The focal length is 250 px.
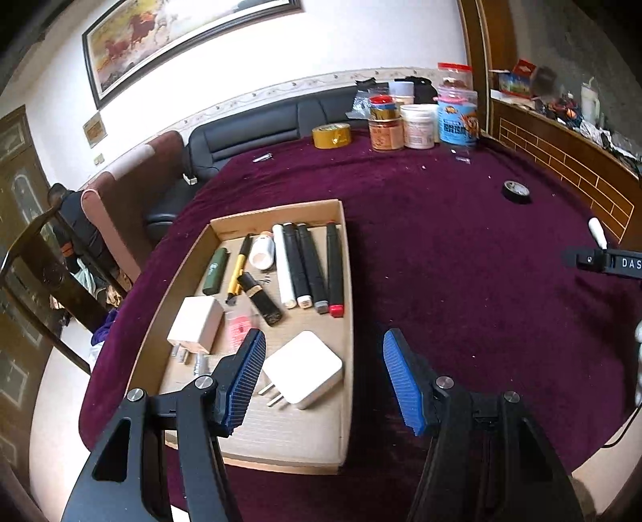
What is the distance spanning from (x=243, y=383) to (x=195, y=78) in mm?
2030

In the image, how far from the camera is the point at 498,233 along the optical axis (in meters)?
0.27

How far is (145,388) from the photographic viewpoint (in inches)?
7.03

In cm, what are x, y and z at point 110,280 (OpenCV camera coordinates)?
(-82.1, 3.4, 69.2)

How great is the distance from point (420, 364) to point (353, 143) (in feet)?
2.12

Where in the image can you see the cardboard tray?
[347, 321]

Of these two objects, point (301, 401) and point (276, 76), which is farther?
point (276, 76)

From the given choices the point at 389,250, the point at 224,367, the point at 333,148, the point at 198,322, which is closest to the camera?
the point at 224,367

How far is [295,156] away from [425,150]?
1.082ft

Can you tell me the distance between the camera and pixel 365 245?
297 millimetres

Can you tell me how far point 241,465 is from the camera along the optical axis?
0.363ft

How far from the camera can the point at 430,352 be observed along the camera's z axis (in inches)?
7.31

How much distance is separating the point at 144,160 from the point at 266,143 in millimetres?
794

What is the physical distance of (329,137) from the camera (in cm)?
58.2

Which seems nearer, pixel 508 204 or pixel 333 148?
pixel 508 204

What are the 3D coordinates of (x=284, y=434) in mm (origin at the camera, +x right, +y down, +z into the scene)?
(-29, 125, 158)

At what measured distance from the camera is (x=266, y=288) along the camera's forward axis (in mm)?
269

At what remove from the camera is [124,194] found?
3.173 ft
